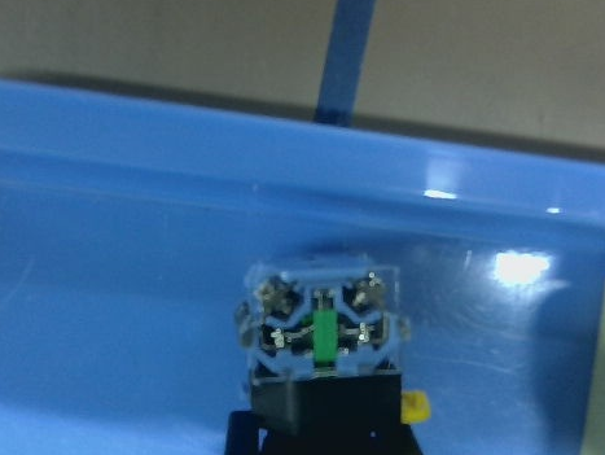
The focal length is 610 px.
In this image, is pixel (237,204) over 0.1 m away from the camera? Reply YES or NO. YES
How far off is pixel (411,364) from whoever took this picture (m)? About 0.195 m
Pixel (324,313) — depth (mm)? About 158 mm
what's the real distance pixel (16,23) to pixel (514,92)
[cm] About 13.9 cm
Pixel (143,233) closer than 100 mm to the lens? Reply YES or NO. NO
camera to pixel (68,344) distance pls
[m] About 0.180 m
